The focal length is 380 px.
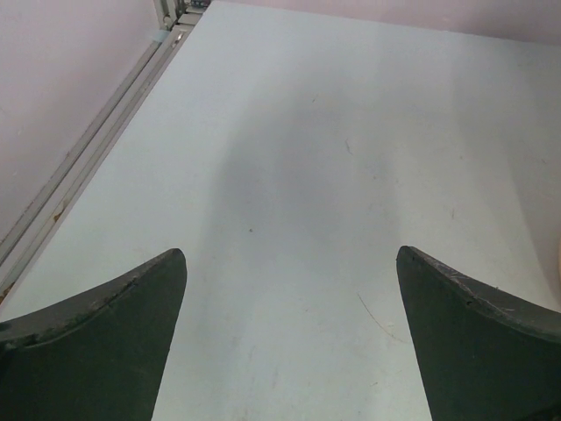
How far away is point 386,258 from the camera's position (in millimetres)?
273

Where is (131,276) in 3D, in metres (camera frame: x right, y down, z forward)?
(-0.043, 0.019, 0.109)

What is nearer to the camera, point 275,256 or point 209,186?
point 275,256

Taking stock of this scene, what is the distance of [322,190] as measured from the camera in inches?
12.20

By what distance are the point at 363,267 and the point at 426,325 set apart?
0.155 m

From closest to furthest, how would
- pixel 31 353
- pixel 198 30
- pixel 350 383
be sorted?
pixel 31 353 → pixel 350 383 → pixel 198 30

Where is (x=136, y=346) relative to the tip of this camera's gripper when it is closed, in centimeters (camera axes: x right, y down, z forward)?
(-4.4, 2.0, -4.2)

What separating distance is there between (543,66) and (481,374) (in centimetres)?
46.5

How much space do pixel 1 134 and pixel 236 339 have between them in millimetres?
248

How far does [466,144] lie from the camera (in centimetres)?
34.2

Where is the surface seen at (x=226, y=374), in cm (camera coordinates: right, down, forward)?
(-3.2, 9.9, 22.7)

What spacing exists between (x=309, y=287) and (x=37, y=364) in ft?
0.674

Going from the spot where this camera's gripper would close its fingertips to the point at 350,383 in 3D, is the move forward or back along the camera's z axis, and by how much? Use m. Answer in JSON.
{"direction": "forward", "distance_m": 0.074}

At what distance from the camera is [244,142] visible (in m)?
0.343

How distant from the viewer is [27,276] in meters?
0.267

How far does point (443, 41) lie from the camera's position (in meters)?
0.441

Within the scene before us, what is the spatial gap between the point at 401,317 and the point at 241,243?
0.405 ft

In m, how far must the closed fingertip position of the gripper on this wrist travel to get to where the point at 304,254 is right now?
0.128

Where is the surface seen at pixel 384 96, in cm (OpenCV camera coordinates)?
(10.7, -11.7, 38.2)

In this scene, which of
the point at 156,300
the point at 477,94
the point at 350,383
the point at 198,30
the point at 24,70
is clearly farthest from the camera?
the point at 198,30

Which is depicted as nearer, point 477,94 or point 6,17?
point 6,17

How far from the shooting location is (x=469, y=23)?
45.5cm

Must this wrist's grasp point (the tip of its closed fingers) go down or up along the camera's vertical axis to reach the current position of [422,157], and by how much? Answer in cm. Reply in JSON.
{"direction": "up", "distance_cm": 6.6}

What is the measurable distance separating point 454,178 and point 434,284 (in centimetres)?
24.0

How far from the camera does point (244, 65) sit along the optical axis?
1.355ft

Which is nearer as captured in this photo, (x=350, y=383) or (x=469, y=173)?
(x=350, y=383)

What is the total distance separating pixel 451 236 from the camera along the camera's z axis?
0.931 ft
